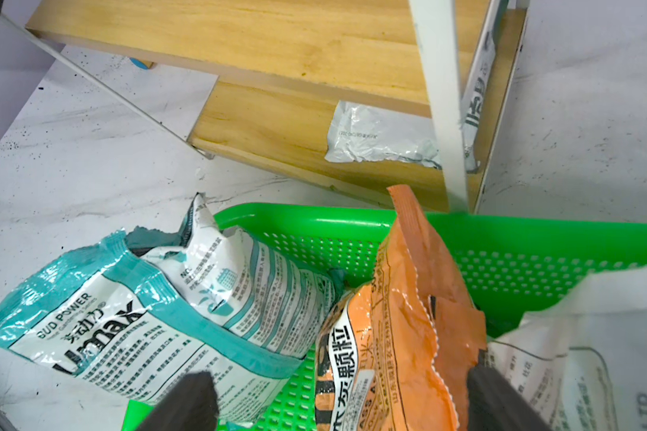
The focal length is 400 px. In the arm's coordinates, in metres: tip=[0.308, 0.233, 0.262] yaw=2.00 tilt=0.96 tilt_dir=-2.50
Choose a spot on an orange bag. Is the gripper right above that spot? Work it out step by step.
Orange bag: at (402, 341)
Spot straight below the gripper: (397, 387)
Offset right in the picture: about 0.003 m
Offset up in the picture: about 0.018 m
Picture right, in the arm's axes = (cos(yaw), sin(yaw)) = (cos(2.00), sin(2.00)) = (-0.416, 0.909)
Picture up, in the arm's axes = (-sin(yaw), cos(yaw)) = (-0.909, -0.416)
Move = offset right * picture right + offset up * picture up = 0.003 * (-0.416, 0.909) + 0.018 * (-0.909, -0.416) = (-0.018, -0.005) m
Goal = tip + move = (0.308, 0.233) + (-0.018, -0.005) = (0.290, 0.228) m
Length of the move = sqrt((-0.018)^2 + (-0.005)^2) = 0.019 m
Lined up (within 0.02 m)? 0.019 < 0.02, so yes
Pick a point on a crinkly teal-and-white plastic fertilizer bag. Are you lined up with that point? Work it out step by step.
Crinkly teal-and-white plastic fertilizer bag: at (146, 309)
Spot straight below the gripper: (397, 387)
Offset right in the picture: about -0.122 m
Offset up in the picture: about 0.032 m
Picture right, in the arm's axes = (cos(yaw), sin(yaw)) = (cos(2.00), sin(2.00)) = (-0.416, 0.909)
Picture up, in the arm's axes = (-sin(yaw), cos(yaw)) = (-0.909, -0.416)
Move = offset right * picture right + offset up * picture up = -0.122 * (-0.416, 0.909) + 0.032 * (-0.909, -0.416) = (0.022, -0.124) m
Goal = tip + move = (0.308, 0.233) + (0.022, -0.124) = (0.330, 0.109) m
Length of the move = sqrt(0.022^2 + (-0.124)^2) = 0.126 m
Lined up (within 0.02 m)? 0.126 >= 0.02, so no
